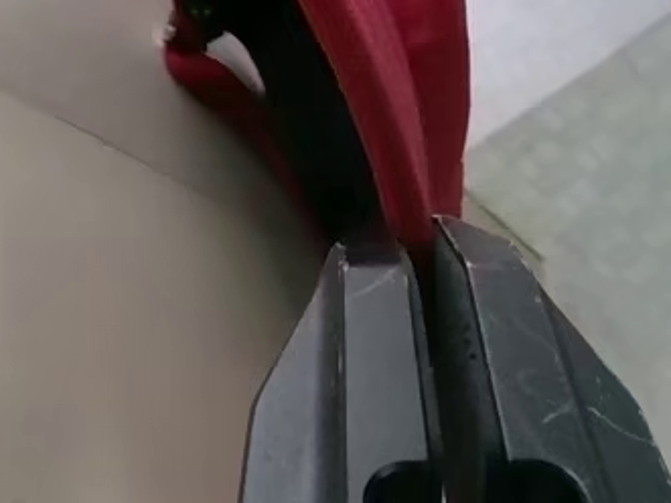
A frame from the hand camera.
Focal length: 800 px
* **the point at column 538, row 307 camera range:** 2.9 inches.
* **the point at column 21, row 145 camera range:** 4.9 inches.
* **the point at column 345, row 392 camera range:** 2.6 inches.
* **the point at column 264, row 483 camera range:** 2.4 inches.
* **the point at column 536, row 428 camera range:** 2.5 inches.
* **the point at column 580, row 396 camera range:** 2.6 inches.
